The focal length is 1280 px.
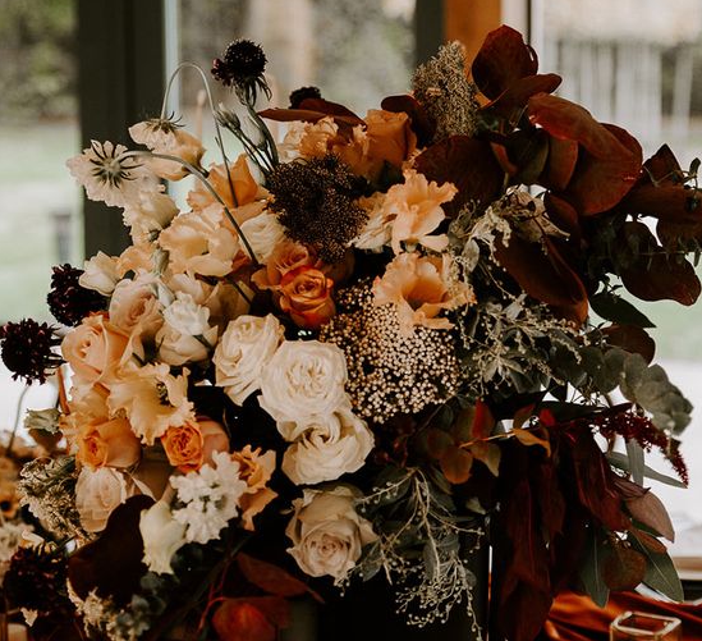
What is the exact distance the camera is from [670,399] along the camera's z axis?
97 cm

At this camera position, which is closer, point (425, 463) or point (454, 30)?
point (425, 463)

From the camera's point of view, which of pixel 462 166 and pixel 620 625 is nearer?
pixel 462 166

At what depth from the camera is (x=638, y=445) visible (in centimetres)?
115

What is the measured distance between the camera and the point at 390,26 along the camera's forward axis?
10.9 ft

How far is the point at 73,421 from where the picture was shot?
1.14 m

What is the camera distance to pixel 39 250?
12.4ft

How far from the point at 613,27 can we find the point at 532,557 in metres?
2.22

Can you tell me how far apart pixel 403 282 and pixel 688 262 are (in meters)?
0.27

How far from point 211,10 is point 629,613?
7.75 feet

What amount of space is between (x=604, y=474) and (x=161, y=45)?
2.61m

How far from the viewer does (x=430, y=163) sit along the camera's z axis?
3.51 ft

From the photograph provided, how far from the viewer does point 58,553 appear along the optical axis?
1227 millimetres

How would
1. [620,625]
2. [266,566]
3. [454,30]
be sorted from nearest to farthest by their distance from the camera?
[266,566] < [620,625] < [454,30]

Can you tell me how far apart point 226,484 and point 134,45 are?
267cm

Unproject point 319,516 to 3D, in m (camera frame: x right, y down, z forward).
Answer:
(-0.03, 0.16, 1.05)

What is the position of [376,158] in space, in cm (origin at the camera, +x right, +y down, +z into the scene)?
(2, -14, 115)

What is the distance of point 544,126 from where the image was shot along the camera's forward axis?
1033 millimetres

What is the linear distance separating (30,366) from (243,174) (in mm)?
274

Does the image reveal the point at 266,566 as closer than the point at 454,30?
Yes

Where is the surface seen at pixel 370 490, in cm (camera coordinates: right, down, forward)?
(2, 15, 110)

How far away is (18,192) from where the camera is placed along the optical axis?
12.4 feet

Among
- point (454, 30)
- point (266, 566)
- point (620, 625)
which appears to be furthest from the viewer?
point (454, 30)
